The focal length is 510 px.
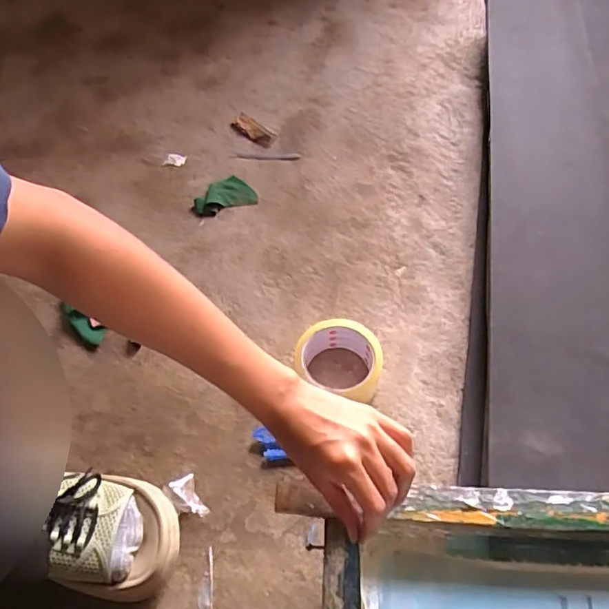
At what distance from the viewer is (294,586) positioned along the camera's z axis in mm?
481

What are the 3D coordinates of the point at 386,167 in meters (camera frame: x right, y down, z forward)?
(0.127, -0.212, 0.788)

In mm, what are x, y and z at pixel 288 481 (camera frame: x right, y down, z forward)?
(-13, 148, 427)

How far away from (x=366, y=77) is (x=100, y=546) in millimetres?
811

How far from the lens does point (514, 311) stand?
0.56 metres

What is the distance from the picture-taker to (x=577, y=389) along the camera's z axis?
0.51 m

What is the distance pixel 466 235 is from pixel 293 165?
28.2 cm

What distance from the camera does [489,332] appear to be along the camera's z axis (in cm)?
54.5

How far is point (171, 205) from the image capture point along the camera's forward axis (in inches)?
30.13

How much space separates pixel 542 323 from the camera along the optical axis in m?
0.55

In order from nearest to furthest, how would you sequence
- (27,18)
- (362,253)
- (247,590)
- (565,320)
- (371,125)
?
(247,590), (565,320), (362,253), (371,125), (27,18)

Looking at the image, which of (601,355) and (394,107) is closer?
(601,355)

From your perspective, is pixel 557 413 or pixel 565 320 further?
pixel 565 320

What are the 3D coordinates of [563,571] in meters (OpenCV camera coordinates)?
(0.214, 0.221, 0.422)

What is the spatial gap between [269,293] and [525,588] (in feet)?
1.36

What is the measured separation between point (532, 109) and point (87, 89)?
74.5cm

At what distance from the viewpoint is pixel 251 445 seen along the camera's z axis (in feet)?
1.83

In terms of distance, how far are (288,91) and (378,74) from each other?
0.547 ft

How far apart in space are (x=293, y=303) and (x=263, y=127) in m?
0.34

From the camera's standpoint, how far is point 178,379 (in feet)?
1.98

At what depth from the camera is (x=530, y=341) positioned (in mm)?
538

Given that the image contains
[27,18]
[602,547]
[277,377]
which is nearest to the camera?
[277,377]

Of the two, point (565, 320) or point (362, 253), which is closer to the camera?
point (565, 320)
